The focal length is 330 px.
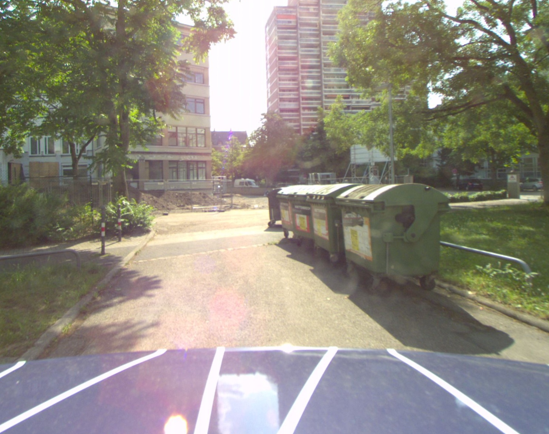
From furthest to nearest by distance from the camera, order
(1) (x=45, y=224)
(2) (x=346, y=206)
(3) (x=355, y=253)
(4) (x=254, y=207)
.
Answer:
(4) (x=254, y=207), (1) (x=45, y=224), (2) (x=346, y=206), (3) (x=355, y=253)

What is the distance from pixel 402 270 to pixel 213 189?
41.9 metres

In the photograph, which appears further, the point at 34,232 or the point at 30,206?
the point at 30,206

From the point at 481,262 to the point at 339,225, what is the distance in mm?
2117

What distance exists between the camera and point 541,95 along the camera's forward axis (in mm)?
16266

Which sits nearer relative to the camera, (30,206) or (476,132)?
(30,206)

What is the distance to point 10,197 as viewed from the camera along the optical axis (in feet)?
27.2

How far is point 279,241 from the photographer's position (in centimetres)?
1083

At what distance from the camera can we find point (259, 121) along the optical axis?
51.1m

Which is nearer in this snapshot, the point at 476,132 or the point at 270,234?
the point at 270,234

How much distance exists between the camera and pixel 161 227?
1329 cm

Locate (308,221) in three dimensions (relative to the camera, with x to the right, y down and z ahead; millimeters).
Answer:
(610, 68, 6865)

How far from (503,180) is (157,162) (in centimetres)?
4195

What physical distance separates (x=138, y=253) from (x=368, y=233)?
5.52 meters

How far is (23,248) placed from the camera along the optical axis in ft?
25.3

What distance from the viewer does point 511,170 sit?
177 feet

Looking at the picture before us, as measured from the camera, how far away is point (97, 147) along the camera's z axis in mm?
36034

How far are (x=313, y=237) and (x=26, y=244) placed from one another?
7.21 meters

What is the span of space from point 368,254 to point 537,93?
16993 millimetres

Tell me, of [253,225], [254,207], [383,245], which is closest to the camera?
[383,245]

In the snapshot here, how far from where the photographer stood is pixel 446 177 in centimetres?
5442

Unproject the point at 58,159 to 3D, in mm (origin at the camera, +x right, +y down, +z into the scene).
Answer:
(-26234, -6820, 36206)

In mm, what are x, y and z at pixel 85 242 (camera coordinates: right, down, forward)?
(-5451, 753, 8919)
